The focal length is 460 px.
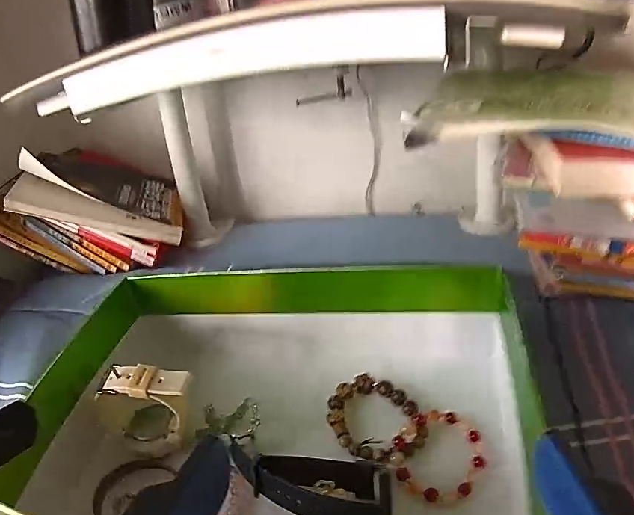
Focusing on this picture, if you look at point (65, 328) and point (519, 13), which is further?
point (65, 328)

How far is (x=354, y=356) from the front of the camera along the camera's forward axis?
30.9 centimetres

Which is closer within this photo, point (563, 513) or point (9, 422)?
point (563, 513)

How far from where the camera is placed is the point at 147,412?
274 mm

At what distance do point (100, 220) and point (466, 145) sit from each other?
41.5cm

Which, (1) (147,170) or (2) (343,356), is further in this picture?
(1) (147,170)

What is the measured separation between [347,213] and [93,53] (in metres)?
0.38

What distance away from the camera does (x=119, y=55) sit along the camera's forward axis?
0.25 meters

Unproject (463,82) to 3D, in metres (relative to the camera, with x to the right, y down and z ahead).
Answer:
(0.114, -0.146, 0.344)

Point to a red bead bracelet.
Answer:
(452,455)

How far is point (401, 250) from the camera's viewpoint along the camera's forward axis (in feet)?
1.51

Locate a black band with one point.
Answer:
(325, 496)

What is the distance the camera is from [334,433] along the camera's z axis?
10.23 inches

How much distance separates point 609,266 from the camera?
322 millimetres

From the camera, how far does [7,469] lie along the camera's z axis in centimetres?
19.3

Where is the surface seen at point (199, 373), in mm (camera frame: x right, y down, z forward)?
(-88, 83, 325)

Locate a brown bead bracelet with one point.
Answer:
(370,414)

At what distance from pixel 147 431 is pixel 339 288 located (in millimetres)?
155

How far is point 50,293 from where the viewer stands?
48.9cm

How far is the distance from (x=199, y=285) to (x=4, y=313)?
358mm
